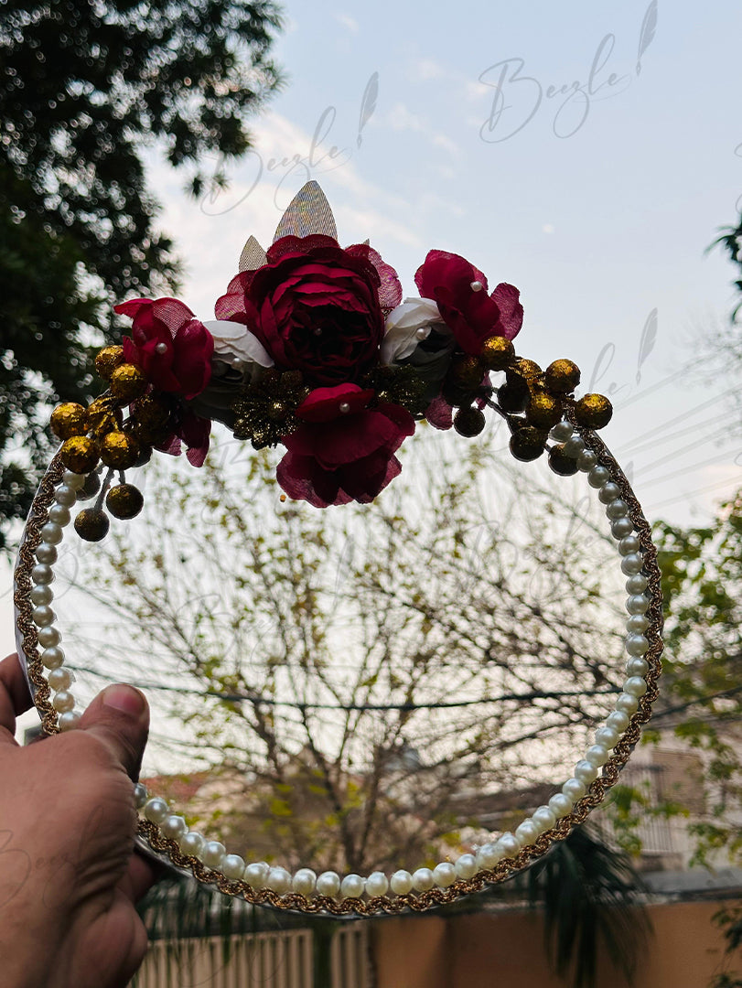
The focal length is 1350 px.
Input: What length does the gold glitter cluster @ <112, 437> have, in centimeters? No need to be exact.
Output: approx. 7 cm
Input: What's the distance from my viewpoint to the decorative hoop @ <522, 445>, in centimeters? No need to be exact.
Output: approx. 53 cm
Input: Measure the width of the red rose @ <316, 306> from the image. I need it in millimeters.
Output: approx. 58 mm
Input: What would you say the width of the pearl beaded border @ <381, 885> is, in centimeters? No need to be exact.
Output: approx. 23 cm
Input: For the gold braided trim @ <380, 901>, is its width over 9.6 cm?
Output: yes
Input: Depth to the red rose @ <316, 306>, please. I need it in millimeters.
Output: approx. 486 mm
